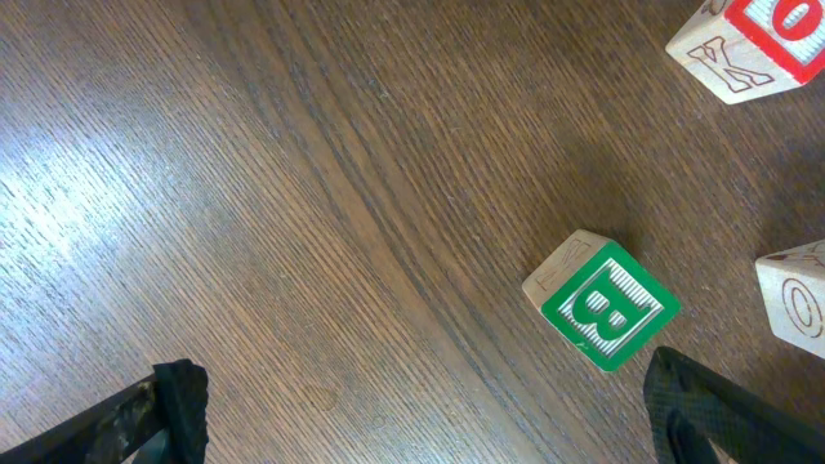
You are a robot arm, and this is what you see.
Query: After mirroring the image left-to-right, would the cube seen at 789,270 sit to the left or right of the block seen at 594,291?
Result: Left
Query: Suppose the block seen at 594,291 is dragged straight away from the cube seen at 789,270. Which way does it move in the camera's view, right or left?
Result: Left
